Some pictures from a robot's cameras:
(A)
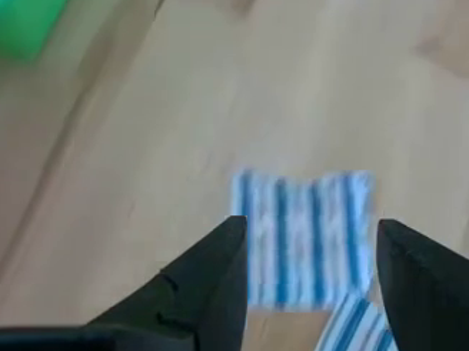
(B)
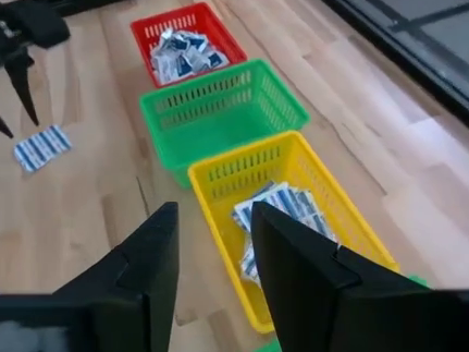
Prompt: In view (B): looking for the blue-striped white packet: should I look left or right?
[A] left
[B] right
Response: [A] left

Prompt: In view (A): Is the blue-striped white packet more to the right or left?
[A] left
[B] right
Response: [B] right

